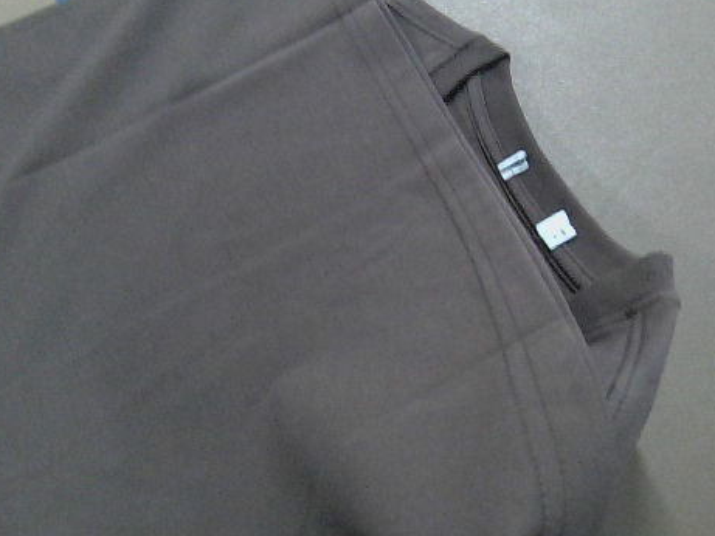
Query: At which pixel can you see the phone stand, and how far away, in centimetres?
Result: The camera can't see the phone stand from here.
